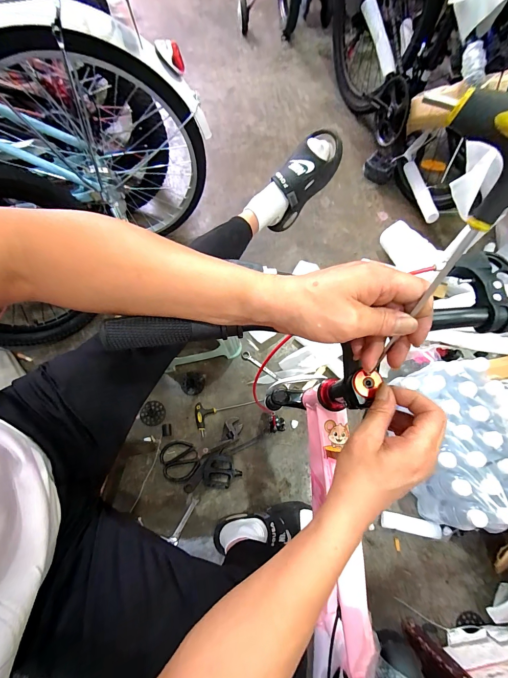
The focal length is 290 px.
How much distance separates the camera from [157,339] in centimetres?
29.5

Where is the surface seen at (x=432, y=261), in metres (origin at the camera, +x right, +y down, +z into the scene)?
(0.572, -0.226, 0.965)

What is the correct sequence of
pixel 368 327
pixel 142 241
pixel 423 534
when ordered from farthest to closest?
pixel 423 534, pixel 142 241, pixel 368 327

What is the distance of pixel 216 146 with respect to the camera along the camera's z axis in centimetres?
138.7

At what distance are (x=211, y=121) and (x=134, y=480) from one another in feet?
4.815

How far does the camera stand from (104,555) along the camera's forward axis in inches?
14.07

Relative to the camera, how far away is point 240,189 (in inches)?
49.02

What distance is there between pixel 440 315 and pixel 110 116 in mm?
1204

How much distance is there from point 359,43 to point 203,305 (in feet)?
5.593

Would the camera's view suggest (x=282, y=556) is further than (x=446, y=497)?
No

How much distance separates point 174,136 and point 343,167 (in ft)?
2.335

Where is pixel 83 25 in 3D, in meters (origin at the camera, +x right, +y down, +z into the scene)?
(-0.290, -0.518, 0.590)

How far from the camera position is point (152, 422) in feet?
2.801

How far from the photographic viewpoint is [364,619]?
14.02 inches

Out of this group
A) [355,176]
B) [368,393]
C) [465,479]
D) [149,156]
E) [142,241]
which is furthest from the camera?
[355,176]

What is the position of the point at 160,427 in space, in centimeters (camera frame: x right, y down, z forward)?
(-28.2, 28.2, 84.2)

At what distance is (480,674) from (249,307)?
0.900 metres

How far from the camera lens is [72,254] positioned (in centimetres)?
25.8

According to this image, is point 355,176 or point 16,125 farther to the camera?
point 355,176

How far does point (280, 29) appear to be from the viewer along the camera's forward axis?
1699 mm

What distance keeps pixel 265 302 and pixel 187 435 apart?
69.3 cm

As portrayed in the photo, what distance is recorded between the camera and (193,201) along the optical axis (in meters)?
1.021
